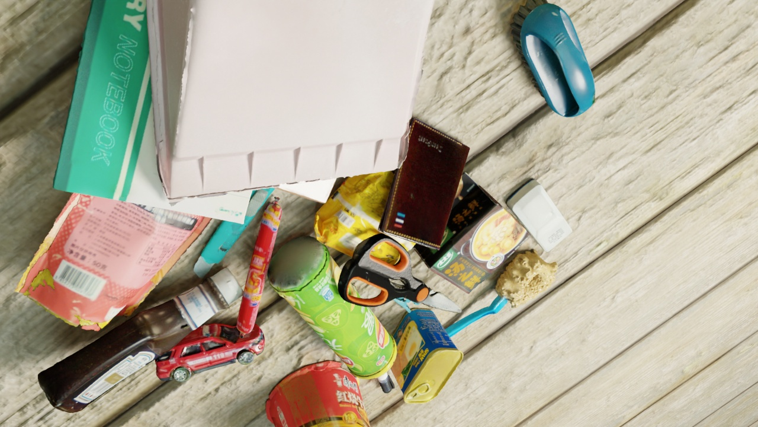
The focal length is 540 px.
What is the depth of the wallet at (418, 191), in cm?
57.7
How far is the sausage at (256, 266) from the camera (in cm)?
56.4
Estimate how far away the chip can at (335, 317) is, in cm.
63.9
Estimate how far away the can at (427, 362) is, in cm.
74.3
